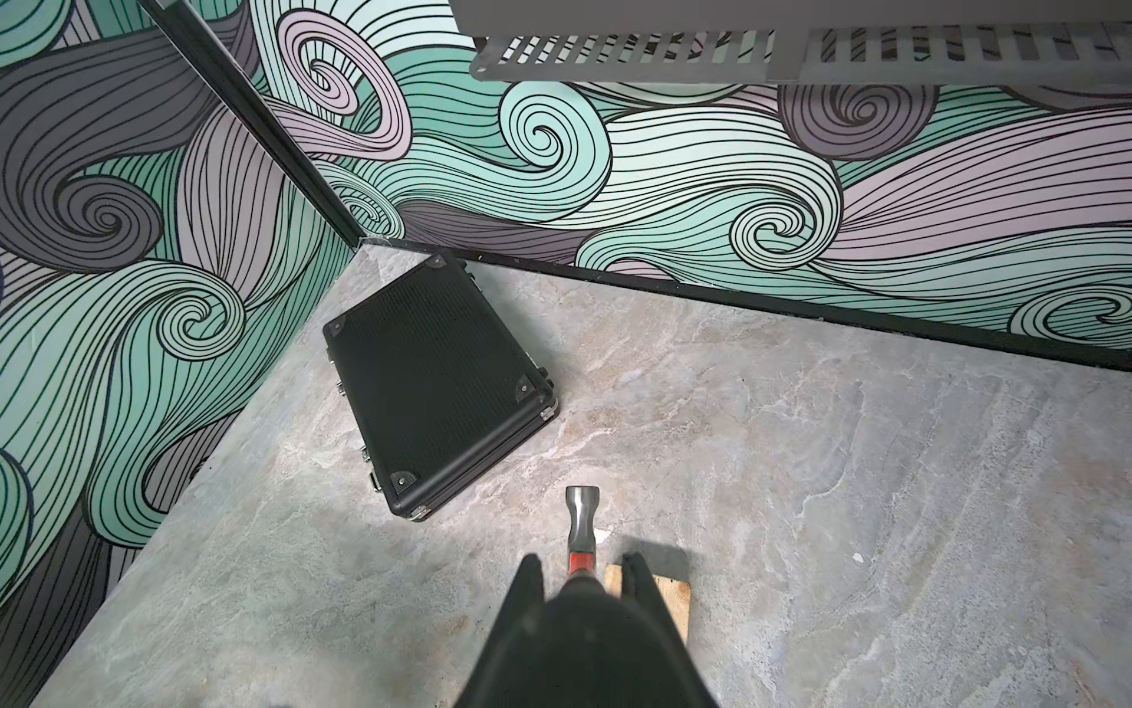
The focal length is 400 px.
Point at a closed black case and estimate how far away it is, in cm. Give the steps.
Location: (438, 380)
Opposite edges: (359, 431), (509, 332)
Span in the image = sqrt((509 - 359)^2 + (431 - 332)^2) = 180 px
Actual span ≈ 20.7 cm
Distance = focal length * actual span / span in the image = 400 * 20.7 / 180 = 46.0 cm
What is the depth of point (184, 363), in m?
0.57
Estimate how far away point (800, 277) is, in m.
0.52
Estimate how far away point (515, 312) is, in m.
0.60
